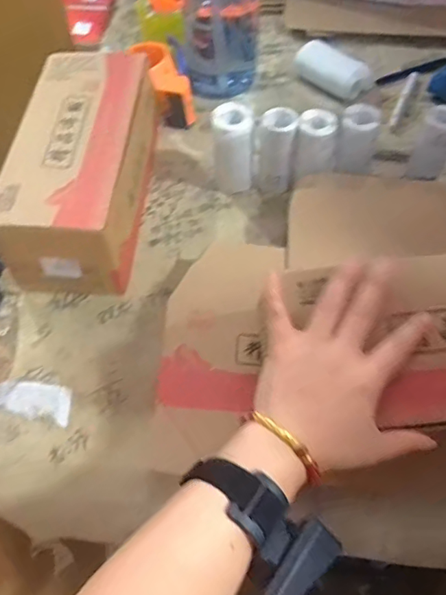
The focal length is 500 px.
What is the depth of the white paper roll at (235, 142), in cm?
64.3
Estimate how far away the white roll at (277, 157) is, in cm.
61.3
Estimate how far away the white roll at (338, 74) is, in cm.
74.4
